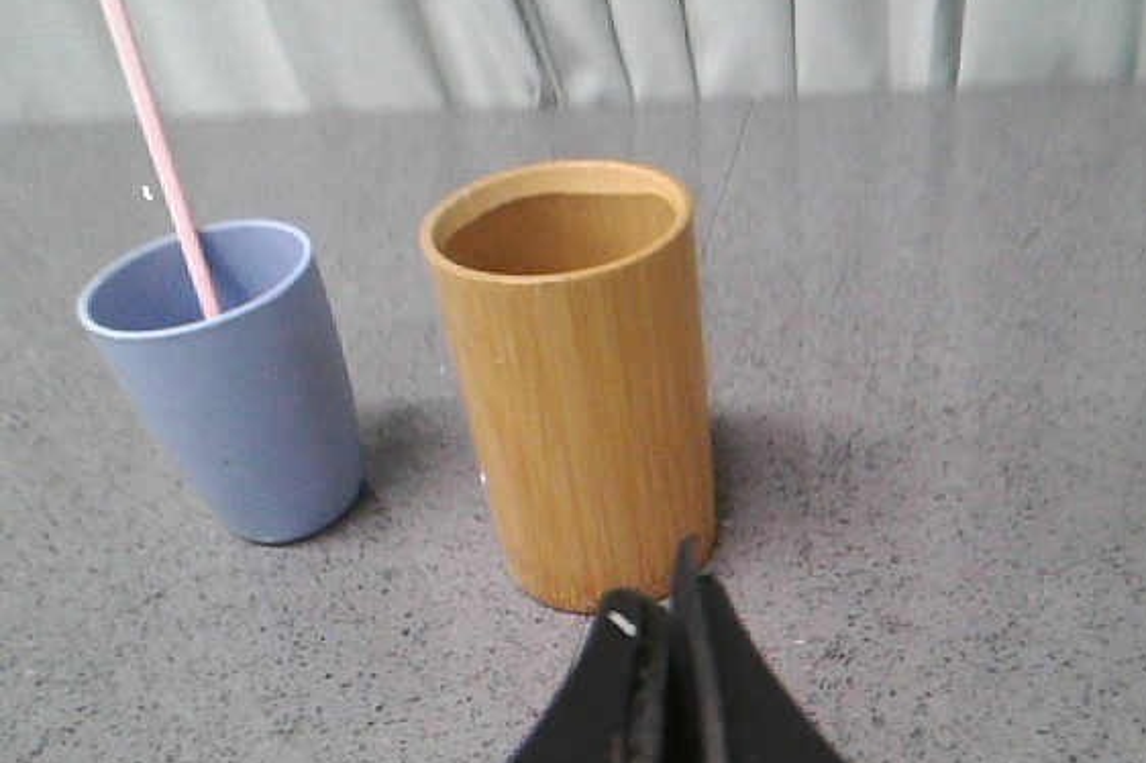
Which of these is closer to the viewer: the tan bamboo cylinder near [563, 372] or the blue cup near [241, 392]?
The tan bamboo cylinder.

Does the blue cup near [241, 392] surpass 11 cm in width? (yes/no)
No.

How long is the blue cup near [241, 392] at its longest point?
12.1 cm.

